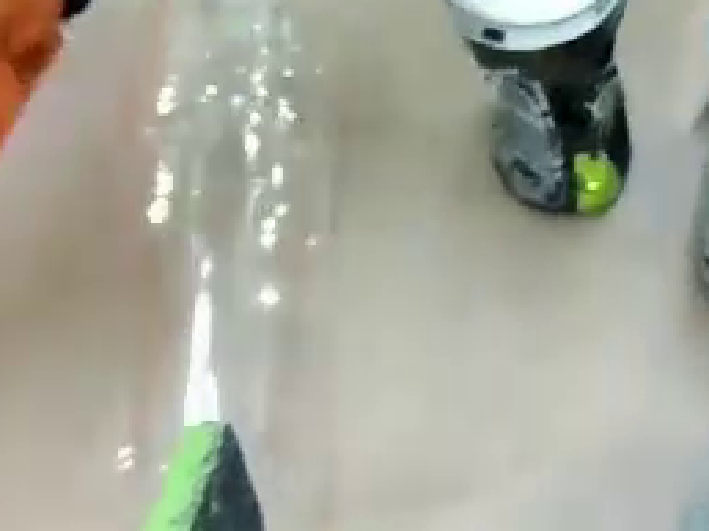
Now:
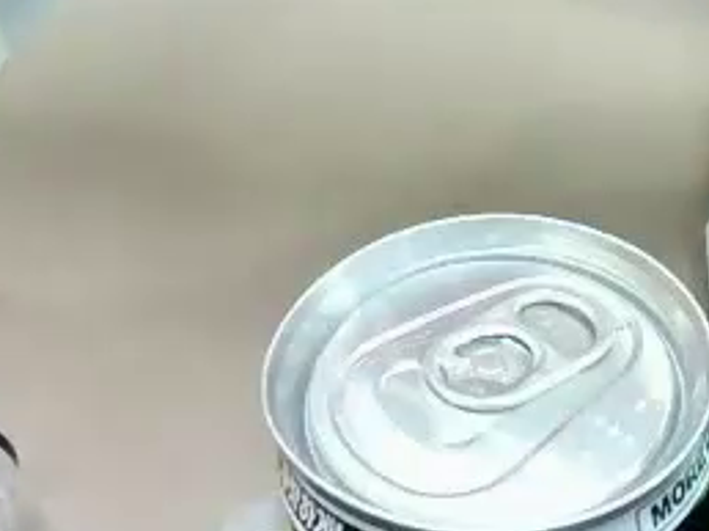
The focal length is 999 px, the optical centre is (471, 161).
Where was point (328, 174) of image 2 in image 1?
out of view
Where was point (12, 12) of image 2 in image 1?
out of view
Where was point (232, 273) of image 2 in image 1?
out of view
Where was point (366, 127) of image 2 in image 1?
out of view
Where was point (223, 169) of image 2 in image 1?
out of view
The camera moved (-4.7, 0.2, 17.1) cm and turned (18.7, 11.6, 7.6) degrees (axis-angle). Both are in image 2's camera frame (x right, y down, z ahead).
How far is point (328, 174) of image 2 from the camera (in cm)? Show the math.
Same point in image 1: out of view, so can't triangulate
Depth ~ 35.2 cm
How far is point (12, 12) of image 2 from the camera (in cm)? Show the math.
Same point in image 1: out of view, so can't triangulate
Depth ~ 176.4 cm
